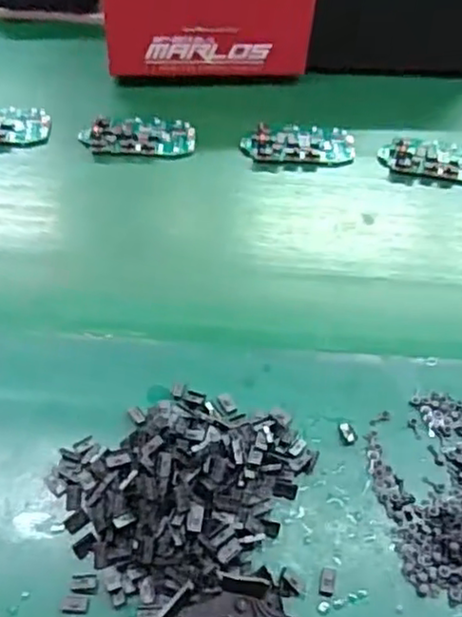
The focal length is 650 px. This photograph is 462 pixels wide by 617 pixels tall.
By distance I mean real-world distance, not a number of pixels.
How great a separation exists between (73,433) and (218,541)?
0.113 m

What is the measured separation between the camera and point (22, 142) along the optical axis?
577mm

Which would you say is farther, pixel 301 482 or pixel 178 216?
pixel 178 216

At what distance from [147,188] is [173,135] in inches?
2.68

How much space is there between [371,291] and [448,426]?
126 mm

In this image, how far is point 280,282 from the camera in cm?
49.2

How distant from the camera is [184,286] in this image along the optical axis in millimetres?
483

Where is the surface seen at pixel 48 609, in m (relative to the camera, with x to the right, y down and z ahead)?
(-0.097, 0.160, 0.335)

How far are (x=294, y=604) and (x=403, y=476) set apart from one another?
10.4 cm

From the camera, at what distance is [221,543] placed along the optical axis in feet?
1.150

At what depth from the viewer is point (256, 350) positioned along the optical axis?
446 mm

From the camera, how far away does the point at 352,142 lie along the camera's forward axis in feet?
1.950

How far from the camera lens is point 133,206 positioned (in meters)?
0.535

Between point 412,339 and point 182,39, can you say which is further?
point 182,39

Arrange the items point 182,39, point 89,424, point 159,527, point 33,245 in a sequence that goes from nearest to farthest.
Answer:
point 159,527 < point 89,424 < point 33,245 < point 182,39

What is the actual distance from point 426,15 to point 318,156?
195 millimetres

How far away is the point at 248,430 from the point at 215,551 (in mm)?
80

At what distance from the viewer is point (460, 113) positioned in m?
0.647

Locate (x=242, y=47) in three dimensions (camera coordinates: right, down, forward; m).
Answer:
(0.011, -0.238, 0.617)

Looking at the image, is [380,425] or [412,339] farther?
[412,339]

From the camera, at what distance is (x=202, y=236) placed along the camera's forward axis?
1.689ft

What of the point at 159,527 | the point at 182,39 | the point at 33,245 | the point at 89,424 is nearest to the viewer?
the point at 159,527

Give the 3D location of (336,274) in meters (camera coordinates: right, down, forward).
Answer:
(0.081, -0.026, 0.505)
